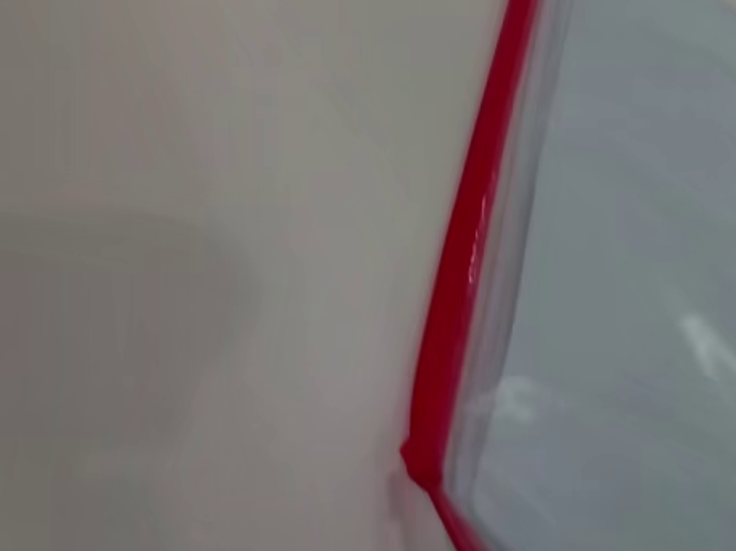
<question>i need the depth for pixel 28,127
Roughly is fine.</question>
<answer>9 inches</answer>
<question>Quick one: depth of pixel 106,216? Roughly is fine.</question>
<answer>9 inches</answer>
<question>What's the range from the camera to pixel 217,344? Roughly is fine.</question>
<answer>8 inches</answer>
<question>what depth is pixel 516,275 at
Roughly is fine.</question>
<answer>10 inches</answer>
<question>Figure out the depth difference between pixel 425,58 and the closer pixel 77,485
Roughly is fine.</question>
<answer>4 inches</answer>
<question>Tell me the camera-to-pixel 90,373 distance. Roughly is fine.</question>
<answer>8 inches</answer>
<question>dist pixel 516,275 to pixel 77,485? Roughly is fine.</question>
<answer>5 inches</answer>
